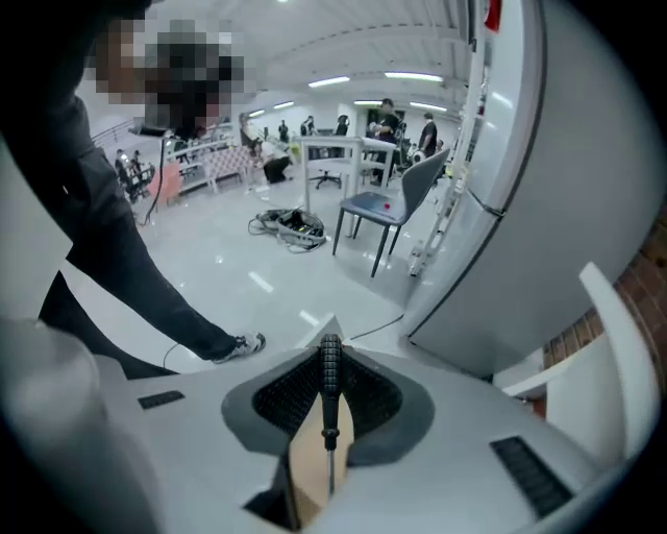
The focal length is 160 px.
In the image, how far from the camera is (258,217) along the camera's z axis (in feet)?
4.470

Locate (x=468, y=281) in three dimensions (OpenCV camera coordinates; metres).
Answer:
(0.394, 0.039, 0.379)

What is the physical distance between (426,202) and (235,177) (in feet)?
12.933

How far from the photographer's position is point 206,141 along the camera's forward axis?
6.876 feet

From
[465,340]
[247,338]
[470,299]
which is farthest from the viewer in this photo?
[247,338]

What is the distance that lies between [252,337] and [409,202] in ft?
3.075

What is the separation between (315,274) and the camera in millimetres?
1034

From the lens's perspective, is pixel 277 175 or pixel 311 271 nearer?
pixel 311 271

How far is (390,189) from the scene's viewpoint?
2.307 metres

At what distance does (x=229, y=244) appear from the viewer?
1248 millimetres

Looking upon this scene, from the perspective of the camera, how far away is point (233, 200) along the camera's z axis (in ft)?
6.548

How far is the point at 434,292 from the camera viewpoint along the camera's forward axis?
18.68 inches

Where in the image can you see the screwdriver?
(328, 385)

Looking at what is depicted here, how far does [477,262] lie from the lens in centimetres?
33.8

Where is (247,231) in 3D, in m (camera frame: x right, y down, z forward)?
(-0.833, -0.356, 1.401)

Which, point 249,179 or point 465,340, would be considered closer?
point 465,340

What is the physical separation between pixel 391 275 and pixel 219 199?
2.696 m

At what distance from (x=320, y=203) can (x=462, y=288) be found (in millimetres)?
1761
